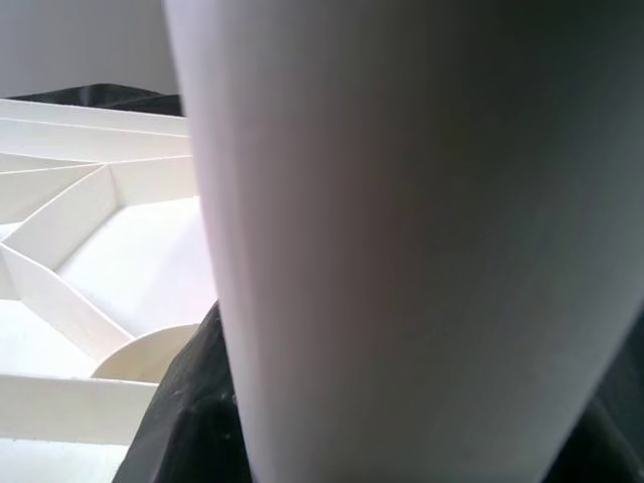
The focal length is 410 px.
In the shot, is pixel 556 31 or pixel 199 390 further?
pixel 199 390

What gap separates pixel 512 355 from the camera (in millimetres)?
53

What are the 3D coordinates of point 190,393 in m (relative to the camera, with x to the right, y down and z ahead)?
(-0.020, 0.023, 0.061)

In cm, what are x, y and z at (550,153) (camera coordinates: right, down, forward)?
(2.4, -0.9, 4.3)

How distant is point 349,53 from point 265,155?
0.049 feet

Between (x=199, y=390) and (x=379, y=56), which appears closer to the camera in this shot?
(x=379, y=56)

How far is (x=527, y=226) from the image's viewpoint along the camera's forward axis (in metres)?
0.04

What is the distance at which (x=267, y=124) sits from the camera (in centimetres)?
4.7

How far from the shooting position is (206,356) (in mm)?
65

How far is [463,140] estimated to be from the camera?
0.04 metres

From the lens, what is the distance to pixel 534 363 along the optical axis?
5.4 centimetres

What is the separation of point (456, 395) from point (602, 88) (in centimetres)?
4.1

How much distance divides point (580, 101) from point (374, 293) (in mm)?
30

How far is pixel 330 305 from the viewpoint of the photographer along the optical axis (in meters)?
0.05

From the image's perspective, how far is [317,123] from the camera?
0.145 ft

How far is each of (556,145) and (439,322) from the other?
2.4 centimetres

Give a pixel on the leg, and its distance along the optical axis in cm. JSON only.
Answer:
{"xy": [403, 243], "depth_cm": 4.7}
